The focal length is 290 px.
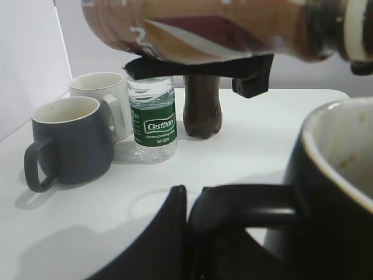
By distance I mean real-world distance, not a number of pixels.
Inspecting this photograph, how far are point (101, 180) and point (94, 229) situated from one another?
7.8 cm

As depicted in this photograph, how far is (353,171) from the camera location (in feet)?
0.40

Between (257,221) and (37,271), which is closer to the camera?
(257,221)

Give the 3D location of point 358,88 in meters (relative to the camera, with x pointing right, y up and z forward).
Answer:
(0.364, 0.086, 0.613)

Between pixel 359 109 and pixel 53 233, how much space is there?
11.04 inches

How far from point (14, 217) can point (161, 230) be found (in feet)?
0.94

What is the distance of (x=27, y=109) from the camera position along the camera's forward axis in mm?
510

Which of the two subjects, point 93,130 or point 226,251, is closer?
point 226,251

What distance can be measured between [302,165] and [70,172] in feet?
0.99

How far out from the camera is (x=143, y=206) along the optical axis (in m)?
0.31

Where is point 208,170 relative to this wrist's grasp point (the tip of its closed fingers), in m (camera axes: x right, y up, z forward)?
(0.025, -0.016, 0.240)

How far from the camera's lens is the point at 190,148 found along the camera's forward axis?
1.334ft

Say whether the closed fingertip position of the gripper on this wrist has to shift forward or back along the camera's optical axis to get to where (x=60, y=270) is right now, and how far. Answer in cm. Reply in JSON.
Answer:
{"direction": "forward", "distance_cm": 12.5}

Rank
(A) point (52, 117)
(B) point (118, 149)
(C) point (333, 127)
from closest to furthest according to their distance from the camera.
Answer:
(C) point (333, 127), (A) point (52, 117), (B) point (118, 149)

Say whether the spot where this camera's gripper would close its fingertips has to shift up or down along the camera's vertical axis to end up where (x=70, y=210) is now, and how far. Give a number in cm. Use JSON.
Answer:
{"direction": "down", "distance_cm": 5.0}

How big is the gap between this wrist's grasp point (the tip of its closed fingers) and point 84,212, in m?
0.22

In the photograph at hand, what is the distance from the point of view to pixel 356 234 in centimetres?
6.5

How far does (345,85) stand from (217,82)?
36.0 cm

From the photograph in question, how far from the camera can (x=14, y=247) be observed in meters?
0.27

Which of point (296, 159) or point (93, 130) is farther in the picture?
point (93, 130)

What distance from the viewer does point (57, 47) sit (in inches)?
23.75

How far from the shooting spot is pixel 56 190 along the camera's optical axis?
338 mm

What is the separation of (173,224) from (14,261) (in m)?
0.24

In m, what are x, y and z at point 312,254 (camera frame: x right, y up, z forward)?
(0.034, -0.034, 0.078)

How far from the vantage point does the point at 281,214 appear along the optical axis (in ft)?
0.25

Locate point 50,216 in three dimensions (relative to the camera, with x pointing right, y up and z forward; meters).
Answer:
(-0.142, -0.090, 0.301)

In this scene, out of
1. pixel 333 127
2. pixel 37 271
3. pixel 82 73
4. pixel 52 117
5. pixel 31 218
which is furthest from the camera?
pixel 82 73
